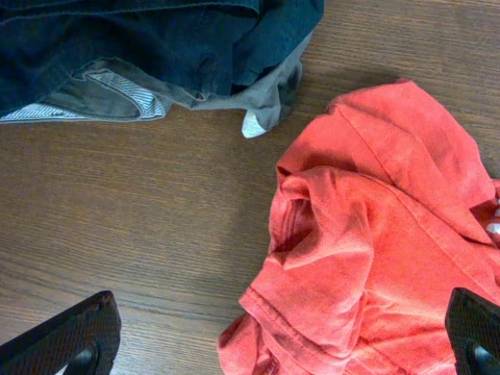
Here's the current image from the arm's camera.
Q: how much sideways and how much vertical for the gripper to target the black garment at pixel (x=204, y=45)
No need to be exact. Spell it out.
A: left four centimetres, then up six centimetres
Q: How far is the red cloth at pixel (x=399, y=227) displaced sideways from the gripper fingers? No need to be exact. Spell it out.
A: right eight centimetres
Q: Would moving the gripper 6.1 centimetres in its pointing direction leave it still before the black garment?
A: yes
Q: if the hand moves 5.6 centimetres straight ahead, does it still fall short of the red cloth
A: yes
